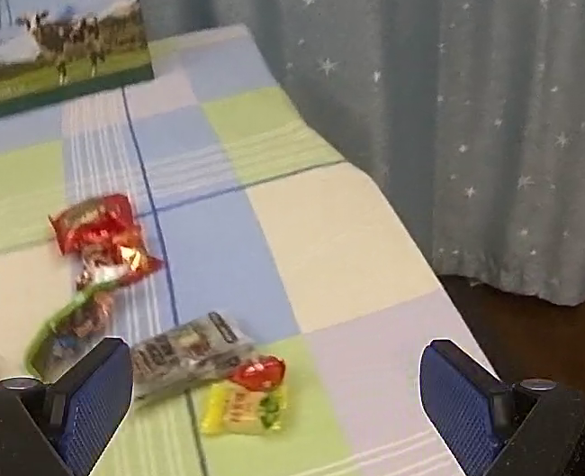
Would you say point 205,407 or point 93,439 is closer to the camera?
point 93,439

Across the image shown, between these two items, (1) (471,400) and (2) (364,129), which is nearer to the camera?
(1) (471,400)

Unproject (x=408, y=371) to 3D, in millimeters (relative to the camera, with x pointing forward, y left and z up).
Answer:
(383, -67, -78)

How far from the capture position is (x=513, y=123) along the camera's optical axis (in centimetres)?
122.7

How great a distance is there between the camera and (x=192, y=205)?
0.539 meters

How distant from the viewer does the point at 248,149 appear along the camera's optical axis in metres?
0.601

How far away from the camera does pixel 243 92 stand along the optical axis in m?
0.696

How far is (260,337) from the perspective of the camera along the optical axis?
0.420 metres

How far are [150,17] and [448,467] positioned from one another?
2.554ft

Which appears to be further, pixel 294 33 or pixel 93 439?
pixel 294 33

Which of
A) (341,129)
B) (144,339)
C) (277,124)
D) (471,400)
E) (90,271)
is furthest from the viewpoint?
(341,129)

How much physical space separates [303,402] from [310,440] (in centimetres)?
2.7

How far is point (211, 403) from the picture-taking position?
0.372 m

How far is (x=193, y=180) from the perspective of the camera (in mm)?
569

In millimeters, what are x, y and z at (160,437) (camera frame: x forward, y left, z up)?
(363, 73, -113)

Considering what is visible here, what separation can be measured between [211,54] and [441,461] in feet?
1.960

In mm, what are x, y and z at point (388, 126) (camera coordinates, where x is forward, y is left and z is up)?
(1125, -163, 187)

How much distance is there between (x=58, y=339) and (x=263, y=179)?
23.2 centimetres

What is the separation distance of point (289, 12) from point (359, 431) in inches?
29.55

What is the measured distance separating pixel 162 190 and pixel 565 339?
1.097 m

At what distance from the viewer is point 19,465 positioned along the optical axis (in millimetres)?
71

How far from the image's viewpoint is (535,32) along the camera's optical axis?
1104 millimetres

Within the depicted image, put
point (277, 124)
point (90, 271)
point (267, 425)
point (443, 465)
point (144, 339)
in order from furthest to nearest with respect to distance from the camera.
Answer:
point (277, 124) → point (90, 271) → point (144, 339) → point (267, 425) → point (443, 465)
